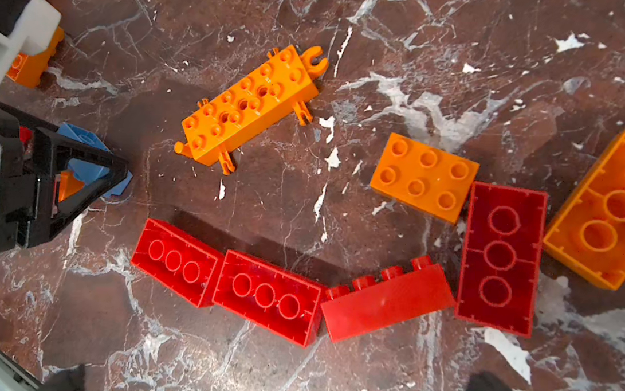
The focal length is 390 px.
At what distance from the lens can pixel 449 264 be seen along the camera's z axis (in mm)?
228

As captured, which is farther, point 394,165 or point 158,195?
point 158,195

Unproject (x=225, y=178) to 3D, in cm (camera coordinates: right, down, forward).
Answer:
(-6.4, -1.2, 27.5)

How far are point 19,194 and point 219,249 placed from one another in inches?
4.92

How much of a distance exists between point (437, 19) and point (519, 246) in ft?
0.449

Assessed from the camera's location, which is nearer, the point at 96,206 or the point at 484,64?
the point at 484,64

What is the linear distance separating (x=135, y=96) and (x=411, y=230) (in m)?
0.242

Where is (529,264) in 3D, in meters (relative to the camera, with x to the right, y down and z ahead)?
(0.100, 0.029, 0.199)

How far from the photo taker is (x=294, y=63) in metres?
0.252

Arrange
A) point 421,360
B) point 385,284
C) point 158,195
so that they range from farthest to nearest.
point 158,195, point 421,360, point 385,284

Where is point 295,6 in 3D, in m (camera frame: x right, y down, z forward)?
(-0.014, -0.131, 0.281)

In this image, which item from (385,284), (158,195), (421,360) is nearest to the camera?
(385,284)

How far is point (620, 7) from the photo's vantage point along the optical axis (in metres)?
0.223

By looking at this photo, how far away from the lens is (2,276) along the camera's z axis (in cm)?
32.6

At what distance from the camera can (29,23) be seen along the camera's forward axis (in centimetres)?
19.9

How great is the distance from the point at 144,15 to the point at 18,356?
0.294m

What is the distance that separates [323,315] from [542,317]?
110 mm

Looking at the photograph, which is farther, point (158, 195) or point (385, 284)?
point (158, 195)

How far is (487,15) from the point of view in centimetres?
24.2

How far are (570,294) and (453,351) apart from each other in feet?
0.203

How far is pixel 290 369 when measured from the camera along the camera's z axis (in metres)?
0.243

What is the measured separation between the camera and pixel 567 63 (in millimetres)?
226

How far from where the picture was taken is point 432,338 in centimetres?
22.5
